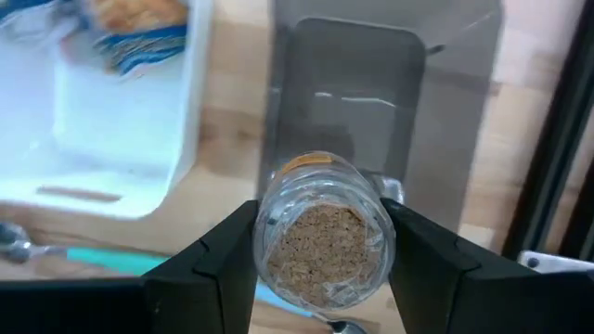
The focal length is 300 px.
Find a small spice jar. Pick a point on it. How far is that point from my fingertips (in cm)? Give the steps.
Where the fingertips would meet: at (324, 217), depth ≈ 10.9 cm
Small spice jar: at (325, 235), depth ≈ 8.4 cm
Forward = object depth - fingertip depth = 8.4 - 10.9 = -2.5 cm
Right of the fingertips ≈ -0.2 cm
Down from the fingertips ≈ 0.1 cm
Total distance = sqrt(forward^2 + right^2 + down^2) = sqrt((-2.5)^2 + (-0.2)^2 + 0.1^2) = 2.5 cm
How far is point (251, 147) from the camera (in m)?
0.28
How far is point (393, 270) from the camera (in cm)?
8.9
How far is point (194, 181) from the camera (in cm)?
28.0
